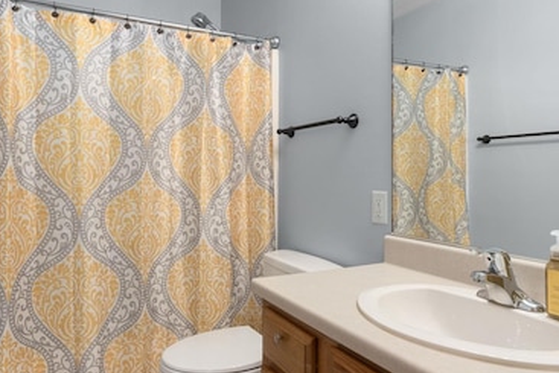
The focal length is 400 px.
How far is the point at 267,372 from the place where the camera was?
1.16 metres

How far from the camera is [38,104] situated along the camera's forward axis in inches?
61.8

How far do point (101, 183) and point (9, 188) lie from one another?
349mm

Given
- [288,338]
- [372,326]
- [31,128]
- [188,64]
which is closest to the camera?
[372,326]

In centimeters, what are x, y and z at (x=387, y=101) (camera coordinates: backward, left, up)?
(-148, -39, 31)

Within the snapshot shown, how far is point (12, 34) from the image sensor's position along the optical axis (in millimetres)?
1497

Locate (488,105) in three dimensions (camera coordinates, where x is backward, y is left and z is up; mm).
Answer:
(-1167, -579, 229)

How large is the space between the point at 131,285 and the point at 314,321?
1147 millimetres

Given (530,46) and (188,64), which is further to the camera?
(188,64)

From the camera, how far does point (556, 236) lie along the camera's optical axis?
93 cm

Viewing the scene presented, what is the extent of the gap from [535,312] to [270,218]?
1.33 m

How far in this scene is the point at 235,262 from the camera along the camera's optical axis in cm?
204

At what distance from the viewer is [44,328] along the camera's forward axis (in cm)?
159

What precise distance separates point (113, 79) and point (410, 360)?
5.28 ft

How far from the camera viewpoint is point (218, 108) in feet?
6.46

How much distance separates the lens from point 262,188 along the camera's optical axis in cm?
209

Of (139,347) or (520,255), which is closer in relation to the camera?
(520,255)

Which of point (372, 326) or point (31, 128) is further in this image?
point (31, 128)

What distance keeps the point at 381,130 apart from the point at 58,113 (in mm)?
1329

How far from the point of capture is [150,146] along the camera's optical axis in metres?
1.80

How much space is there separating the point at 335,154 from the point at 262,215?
1.88 feet

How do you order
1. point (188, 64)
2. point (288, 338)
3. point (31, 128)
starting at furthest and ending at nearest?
point (188, 64) > point (31, 128) > point (288, 338)

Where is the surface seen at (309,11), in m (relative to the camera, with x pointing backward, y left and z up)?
(-1.84, -0.13, 0.82)
